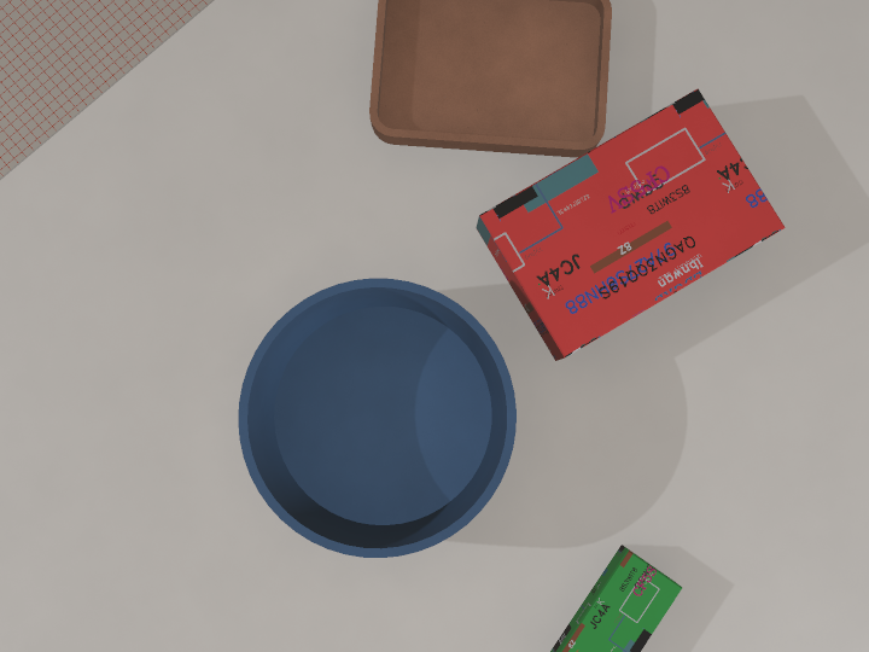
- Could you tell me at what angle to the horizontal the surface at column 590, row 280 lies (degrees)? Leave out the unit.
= 0
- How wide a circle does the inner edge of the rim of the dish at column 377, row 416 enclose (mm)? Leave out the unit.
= 132
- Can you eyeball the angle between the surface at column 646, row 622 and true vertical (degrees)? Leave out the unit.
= 90
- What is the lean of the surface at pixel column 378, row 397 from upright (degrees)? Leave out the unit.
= 90
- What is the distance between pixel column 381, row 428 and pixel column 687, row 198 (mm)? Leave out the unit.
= 209
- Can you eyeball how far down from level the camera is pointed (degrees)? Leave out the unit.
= 85
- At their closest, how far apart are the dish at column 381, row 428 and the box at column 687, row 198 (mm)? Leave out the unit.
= 30
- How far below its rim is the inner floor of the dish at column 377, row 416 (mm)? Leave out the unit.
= 49
